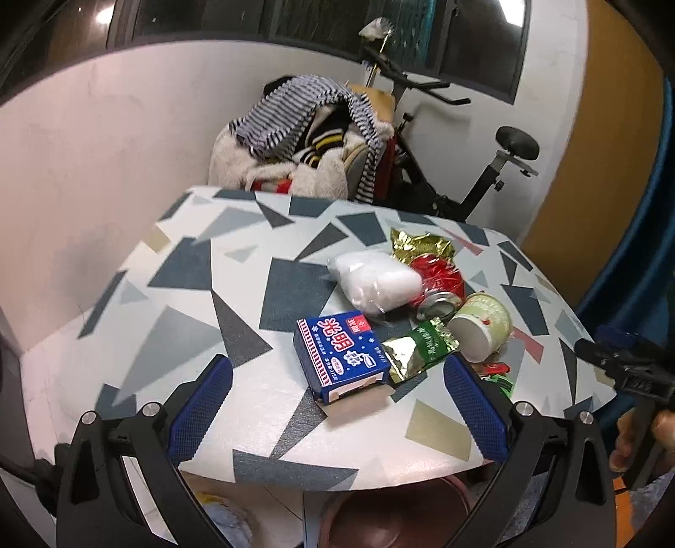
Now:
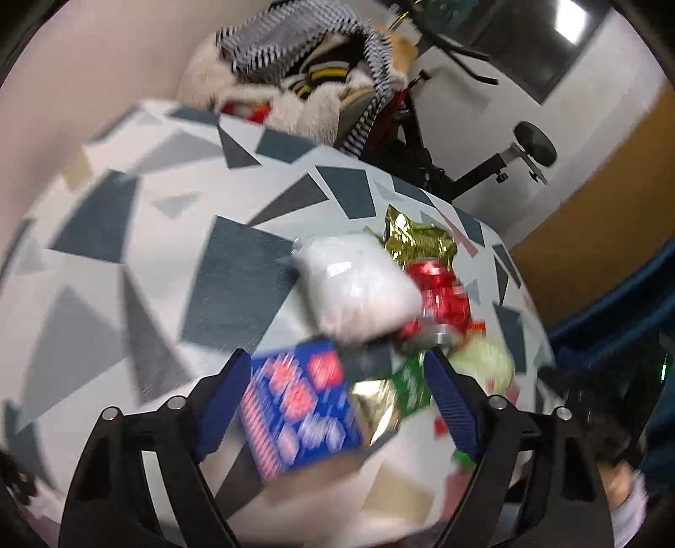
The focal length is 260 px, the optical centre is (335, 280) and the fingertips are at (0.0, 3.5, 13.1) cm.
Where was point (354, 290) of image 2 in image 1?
[367, 276]
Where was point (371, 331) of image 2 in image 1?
[388, 303]
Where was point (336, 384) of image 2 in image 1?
[366, 332]
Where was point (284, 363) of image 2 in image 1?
[329, 322]
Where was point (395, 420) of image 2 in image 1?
[420, 364]
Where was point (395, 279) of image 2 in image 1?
[398, 268]
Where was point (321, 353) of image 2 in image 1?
[353, 317]
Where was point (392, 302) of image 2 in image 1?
[398, 282]
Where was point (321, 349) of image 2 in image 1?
[353, 315]
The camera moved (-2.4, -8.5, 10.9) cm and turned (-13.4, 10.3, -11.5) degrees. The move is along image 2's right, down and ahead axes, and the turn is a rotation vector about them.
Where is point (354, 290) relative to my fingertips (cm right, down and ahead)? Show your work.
Same point in image 1: (367, 276)
Lens distortion: small
With the camera's turn undone = (367, 276) rotated by (13.4, -10.3, 11.5) degrees = (327, 216)
Shift in y = 216 − 290 = -74 px
Pixels from centre = 216 − 280 = -64 px
Depth = (focal length × move down − pixels from centre × move ahead) ÷ shift = (260 × (-8.5) − (-64) × 10.9) ÷ (-74) = (-2210 − (-697.6)) ÷ (-74) = -1512.4 ÷ (-74) = 20.4 cm
Right of the camera = (x − centre x) × depth ÷ focal length = (354 − 335) × 20.4 ÷ 260 = 1.5 cm
Down from the camera = (y − centre y) × depth ÷ focal length = (290 − 280) × 20.4 ÷ 260 = 0.8 cm
Offset = (right, down, depth) − fingertips = (1.5, 0.8, 20.4) − (0.0, 3.5, 13.1) = (1.5, -2.7, 7.3) cm
Is that point where the fingertips would close? no
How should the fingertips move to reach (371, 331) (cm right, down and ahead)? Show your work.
Same point in image 1: (388, 303)
Lens distortion: small
With the camera's turn undone = (388, 303) rotated by (13.4, -10.3, 11.5) degrees = (341, 248)
Shift in y = 248 − 331 = -83 px
Pixels from centre = 248 − 280 = -32 px
Depth = (focal length × move down − pixels from centre × move ahead) ÷ shift = (260 × (-8.5) − (-32) × 10.9) ÷ (-83) = (-2210 − (-348.8)) ÷ (-83) = -1861.2 ÷ (-83) = 22.4 cm
Right of the camera = (x − centre x) × depth ÷ focal length = (371 − 335) × 22.4 ÷ 260 = 3.1 cm
Down from the camera = (y − centre y) × depth ÷ focal length = (331 − 280) × 22.4 ÷ 260 = 4.4 cm
Offset = (right, down, depth) − fingertips = (3.1, 4.4, 22.4) − (0.0, 3.5, 13.1) = (3.1, 0.9, 9.3) cm
Is that point where the fingertips would close? no
